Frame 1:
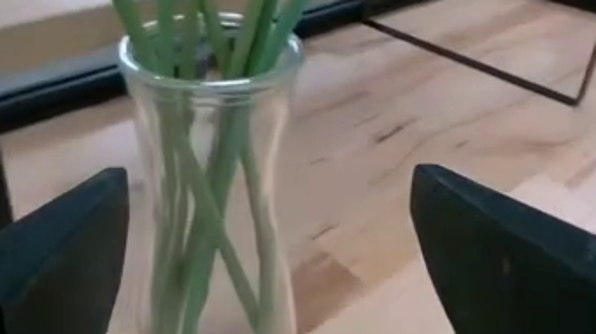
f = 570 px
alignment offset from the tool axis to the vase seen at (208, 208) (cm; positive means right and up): -1, -2
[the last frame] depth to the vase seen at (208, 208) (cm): 15
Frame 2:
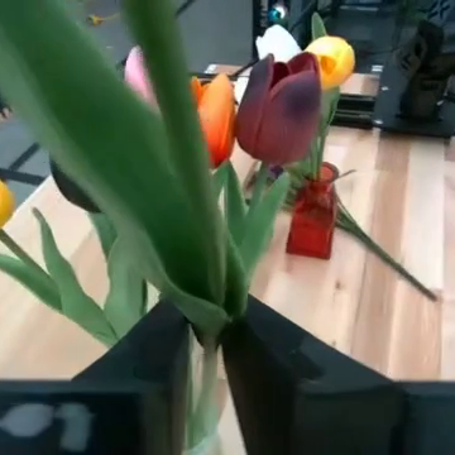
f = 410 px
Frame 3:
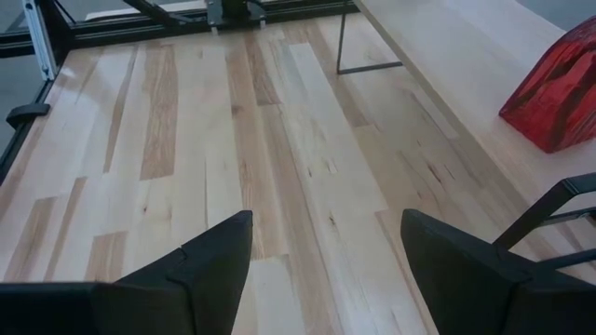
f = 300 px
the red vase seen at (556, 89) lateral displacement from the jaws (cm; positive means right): 17
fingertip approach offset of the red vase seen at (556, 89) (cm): 12
